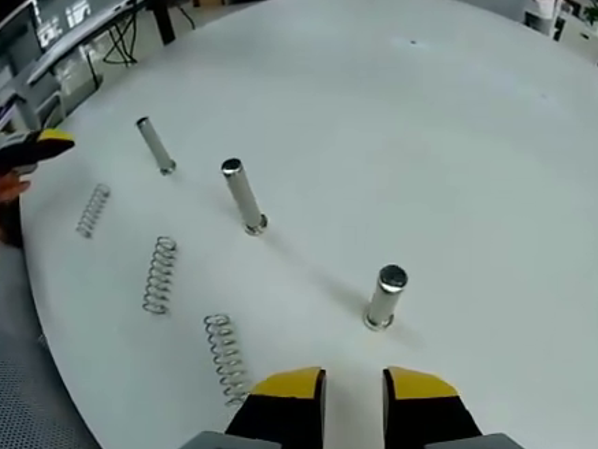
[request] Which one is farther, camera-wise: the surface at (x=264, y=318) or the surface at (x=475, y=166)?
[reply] surface at (x=475, y=166)
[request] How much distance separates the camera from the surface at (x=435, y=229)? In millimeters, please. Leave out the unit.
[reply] 178
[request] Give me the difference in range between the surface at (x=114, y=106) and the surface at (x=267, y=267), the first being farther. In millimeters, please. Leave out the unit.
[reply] 198
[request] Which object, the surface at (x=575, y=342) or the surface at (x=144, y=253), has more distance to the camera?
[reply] surface at (x=144, y=253)
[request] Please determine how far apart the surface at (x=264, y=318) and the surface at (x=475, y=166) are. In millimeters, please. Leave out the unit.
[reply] 202
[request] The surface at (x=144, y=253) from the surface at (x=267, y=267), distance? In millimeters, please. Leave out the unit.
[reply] 102
